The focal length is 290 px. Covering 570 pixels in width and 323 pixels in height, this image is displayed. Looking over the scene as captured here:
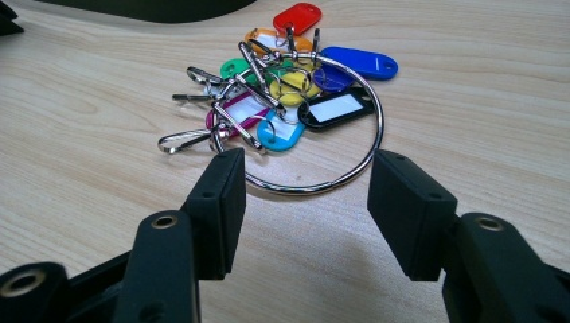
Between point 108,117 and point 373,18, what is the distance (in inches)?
7.51

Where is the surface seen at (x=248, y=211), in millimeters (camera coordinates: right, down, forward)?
(-16, 23, 132)

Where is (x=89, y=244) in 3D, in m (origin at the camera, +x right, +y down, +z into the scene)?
(-0.087, 0.037, 0.129)

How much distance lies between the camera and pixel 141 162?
0.153 meters

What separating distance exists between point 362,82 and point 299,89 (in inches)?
1.41

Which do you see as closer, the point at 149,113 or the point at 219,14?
the point at 149,113

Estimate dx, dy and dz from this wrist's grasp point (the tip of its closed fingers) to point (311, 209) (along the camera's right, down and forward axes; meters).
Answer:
(0.003, 0.015, 0.018)

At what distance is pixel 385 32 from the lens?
20.0 centimetres

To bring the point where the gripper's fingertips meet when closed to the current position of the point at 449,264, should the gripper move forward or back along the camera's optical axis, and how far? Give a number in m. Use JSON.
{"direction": "back", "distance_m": 0.045}

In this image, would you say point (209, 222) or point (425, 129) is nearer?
point (209, 222)

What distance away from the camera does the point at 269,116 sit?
0.513 ft

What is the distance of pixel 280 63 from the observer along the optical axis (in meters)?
0.167

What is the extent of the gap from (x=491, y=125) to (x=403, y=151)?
0.162 ft

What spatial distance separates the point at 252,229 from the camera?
0.418 ft

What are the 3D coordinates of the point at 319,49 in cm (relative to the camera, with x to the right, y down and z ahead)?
(2.3, -7.5, 19.5)

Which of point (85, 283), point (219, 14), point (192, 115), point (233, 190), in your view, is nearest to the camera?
point (85, 283)

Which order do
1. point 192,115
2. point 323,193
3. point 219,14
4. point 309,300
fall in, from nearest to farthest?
point 309,300 < point 323,193 < point 192,115 < point 219,14

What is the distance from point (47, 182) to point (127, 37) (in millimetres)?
128

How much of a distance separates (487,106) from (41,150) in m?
0.248

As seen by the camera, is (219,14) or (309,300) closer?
(309,300)

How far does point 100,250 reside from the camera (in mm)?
127

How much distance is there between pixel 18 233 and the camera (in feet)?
0.442

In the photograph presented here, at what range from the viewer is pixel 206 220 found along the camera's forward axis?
0.071 m

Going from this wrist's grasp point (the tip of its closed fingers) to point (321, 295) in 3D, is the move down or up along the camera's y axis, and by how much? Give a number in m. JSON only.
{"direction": "down", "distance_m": 0.044}

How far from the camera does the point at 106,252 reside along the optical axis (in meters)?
0.126

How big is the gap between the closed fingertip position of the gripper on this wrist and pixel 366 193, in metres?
0.036

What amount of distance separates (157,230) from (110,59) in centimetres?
19.3
